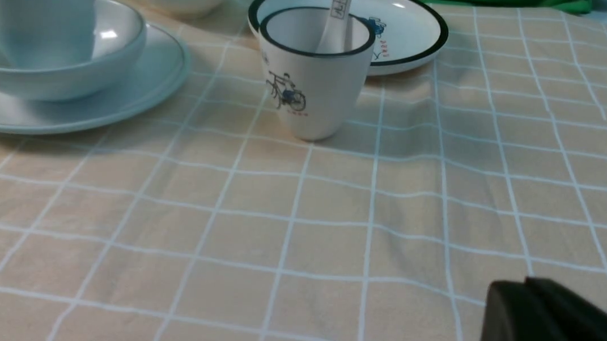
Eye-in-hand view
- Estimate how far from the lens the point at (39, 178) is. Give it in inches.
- That's 13 inches.
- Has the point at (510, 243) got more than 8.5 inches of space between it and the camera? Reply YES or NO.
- YES
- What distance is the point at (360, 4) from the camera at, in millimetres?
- Around 553 millimetres.
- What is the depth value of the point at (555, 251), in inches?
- I'd estimate 12 inches.
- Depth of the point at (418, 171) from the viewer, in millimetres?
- Its depth is about 357 millimetres.
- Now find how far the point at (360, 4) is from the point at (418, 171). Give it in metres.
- About 0.27 metres, straight-line.
